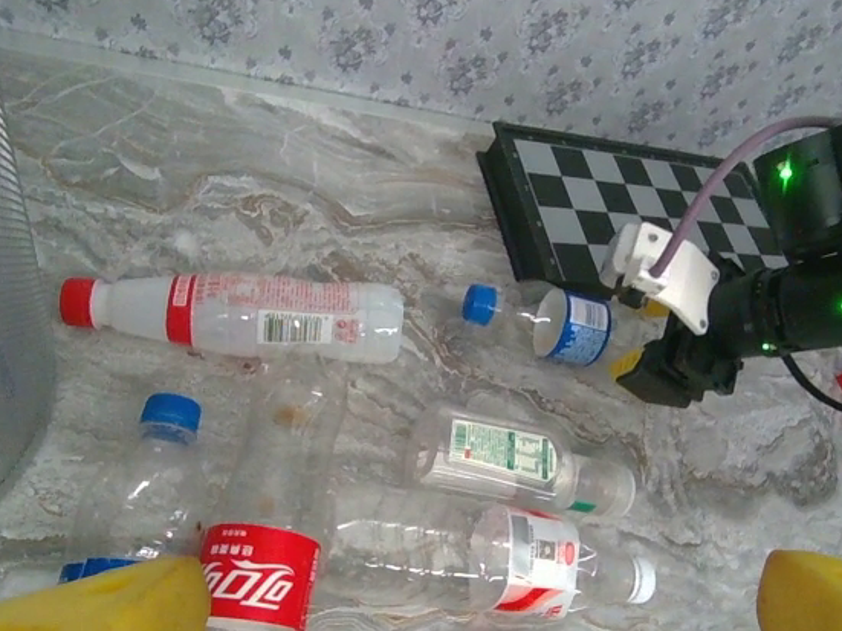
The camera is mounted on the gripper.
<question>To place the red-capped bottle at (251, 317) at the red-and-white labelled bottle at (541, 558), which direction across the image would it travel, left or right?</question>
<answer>Right.</answer>
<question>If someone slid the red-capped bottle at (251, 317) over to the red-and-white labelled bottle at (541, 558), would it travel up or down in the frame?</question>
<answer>Down.</answer>
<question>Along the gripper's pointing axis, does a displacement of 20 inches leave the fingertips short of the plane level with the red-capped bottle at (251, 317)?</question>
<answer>No.</answer>
